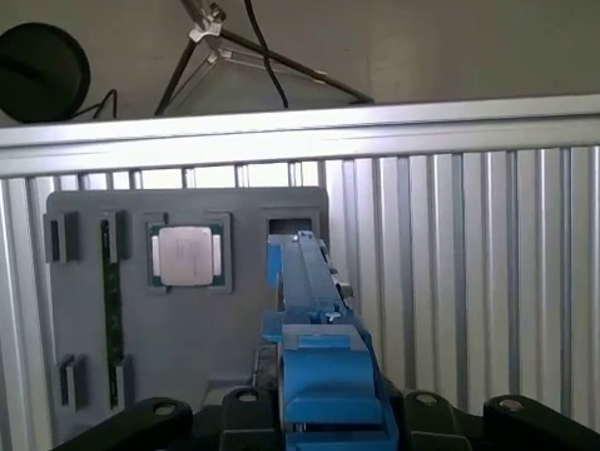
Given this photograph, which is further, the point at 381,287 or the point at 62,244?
the point at 381,287

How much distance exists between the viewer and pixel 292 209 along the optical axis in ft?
1.12

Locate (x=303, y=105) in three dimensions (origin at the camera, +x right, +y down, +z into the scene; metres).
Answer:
(0.008, -0.277, 1.129)

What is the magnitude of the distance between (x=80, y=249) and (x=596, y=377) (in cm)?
40.4

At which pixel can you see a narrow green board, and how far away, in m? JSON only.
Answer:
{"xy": [107, 286], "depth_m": 0.338}

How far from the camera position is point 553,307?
0.38 m

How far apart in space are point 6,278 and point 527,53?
1.18 metres

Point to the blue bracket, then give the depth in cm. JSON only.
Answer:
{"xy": [330, 404], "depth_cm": 9.6}

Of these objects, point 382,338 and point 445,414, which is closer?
point 445,414

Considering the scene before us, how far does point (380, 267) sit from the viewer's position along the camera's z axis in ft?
1.23

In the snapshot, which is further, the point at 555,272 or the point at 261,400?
the point at 555,272

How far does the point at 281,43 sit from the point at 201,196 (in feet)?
2.85

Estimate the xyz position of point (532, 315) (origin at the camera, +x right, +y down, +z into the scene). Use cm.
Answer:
(17.7, 6.8, 38.1)

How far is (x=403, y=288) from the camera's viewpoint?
376mm

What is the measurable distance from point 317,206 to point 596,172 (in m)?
0.21

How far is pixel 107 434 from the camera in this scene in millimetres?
89

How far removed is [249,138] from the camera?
0.36 m

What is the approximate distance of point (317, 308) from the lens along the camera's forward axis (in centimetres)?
13.7

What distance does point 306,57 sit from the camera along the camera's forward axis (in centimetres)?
113.2
